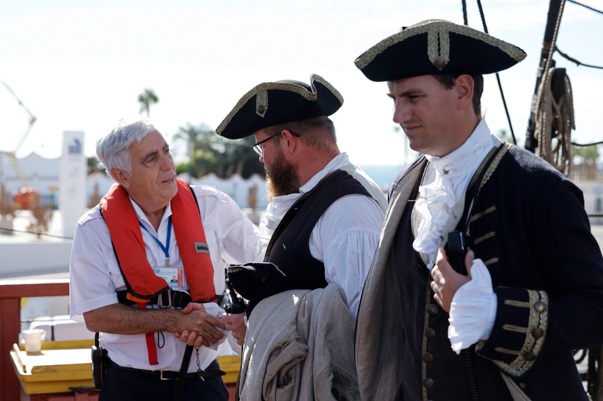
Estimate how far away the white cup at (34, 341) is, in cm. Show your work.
Endpoints: (34, 328), (34, 354)
Real size ≈ 14.8 cm
Apparent size = 354 - 328 = 26 px
Focal length ≈ 630 px
Distance from the camera = focal length · real size / apparent size = 630 · 14.8 / 26 = 358.6 cm
